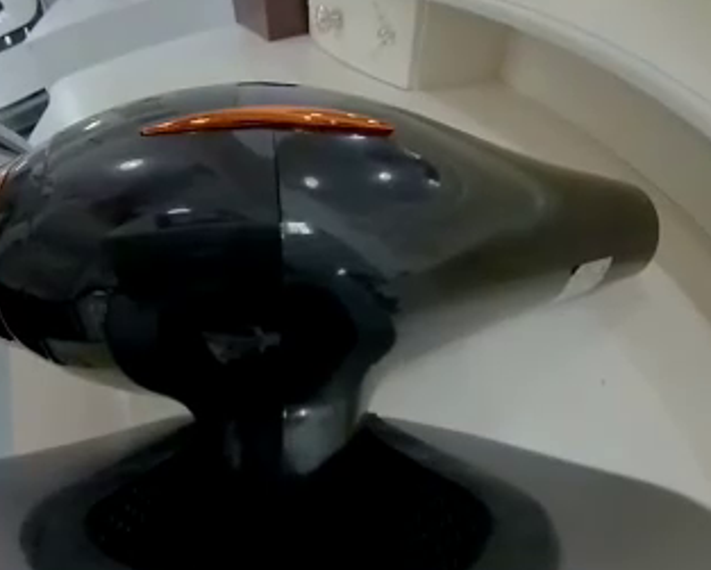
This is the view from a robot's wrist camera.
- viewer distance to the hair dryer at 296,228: 7.1 centimetres
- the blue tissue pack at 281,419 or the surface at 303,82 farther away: Not in frame
